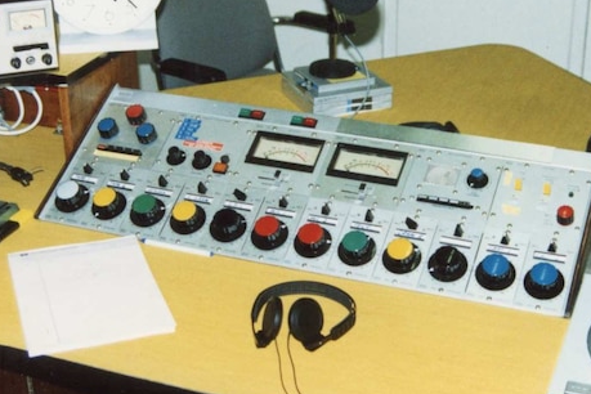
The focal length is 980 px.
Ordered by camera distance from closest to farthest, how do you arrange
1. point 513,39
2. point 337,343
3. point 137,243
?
point 337,343 < point 137,243 < point 513,39

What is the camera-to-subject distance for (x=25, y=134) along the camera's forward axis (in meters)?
2.24

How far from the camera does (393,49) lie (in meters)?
3.90

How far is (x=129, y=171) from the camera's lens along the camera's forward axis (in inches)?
74.7

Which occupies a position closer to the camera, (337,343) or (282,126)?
(337,343)

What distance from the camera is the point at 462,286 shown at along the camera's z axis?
5.26ft

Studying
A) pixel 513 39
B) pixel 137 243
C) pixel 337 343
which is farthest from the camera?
pixel 513 39

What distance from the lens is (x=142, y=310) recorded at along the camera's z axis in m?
1.59

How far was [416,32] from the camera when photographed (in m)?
3.84

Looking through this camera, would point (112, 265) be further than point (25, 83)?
No

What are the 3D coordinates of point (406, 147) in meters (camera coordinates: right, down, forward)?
(0.21, -0.09, 1.82)

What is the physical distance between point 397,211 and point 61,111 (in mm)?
813

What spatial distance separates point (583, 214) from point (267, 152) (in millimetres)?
603

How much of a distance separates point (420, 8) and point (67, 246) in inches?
92.9

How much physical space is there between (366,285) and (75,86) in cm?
78

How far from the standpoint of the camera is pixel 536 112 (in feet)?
7.82

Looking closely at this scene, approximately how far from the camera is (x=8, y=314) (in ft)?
5.21

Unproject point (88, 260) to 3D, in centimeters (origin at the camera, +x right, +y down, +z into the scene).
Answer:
(-36, 11, 173)

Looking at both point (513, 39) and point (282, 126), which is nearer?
point (282, 126)

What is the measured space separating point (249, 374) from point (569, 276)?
546 mm

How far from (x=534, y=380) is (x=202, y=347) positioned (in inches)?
19.6

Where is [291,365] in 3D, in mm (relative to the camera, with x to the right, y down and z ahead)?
(-5, 249, 1456)

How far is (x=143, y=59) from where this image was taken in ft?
12.2
